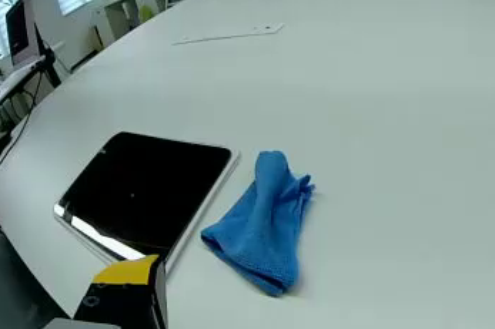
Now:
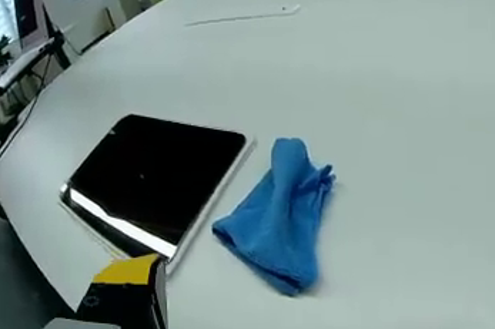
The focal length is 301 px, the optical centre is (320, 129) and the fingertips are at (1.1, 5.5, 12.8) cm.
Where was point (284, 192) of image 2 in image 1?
[266, 201]
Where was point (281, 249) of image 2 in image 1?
[264, 251]
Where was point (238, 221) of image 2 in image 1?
[225, 227]
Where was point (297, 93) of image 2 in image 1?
[279, 108]
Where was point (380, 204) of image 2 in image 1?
[358, 210]
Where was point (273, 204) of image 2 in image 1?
[255, 211]
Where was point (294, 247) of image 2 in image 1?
[276, 249]
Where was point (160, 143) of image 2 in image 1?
[150, 159]
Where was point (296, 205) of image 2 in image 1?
[277, 213]
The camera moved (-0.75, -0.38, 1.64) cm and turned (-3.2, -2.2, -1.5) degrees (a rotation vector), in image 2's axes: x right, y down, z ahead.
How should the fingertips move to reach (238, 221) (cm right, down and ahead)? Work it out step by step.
In image 1: (225, 227)
Lens distortion: too large to triangulate
Estimated depth ≈ 20.5 cm
Right of the camera ≈ -5.9 cm
Down from the camera ≈ 6.7 cm
Offset = (right, down, depth) - fingertips = (-5.9, 6.7, 20.5) - (1.1, 5.5, 12.8) = (-7.0, 1.2, 7.7) cm
Would closing now pinch that exact spot? no
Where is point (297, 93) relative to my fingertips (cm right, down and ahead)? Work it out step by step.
In image 1: (279, 108)
Lens distortion: small
Without the rotation = (279, 108) rotated by (3.2, 2.2, 1.5) degrees = (291, 90)
Disparity in x = 291 - 297 = -6 px, too small to triangulate
Estimated depth ≈ 34.1 cm
Right of the camera = (x - centre x) · depth / focal length = (297 - 320) · 34.1 / 301 = -2.6 cm
Down from the camera = (y - centre y) · depth / focal length = (93 - 129) · 34.1 / 301 = -4.1 cm
Offset = (right, down, depth) - fingertips = (-2.6, -4.1, 34.1) - (1.1, 5.5, 12.8) = (-3.7, -9.6, 21.3) cm
Would closing now pinch that exact spot? no
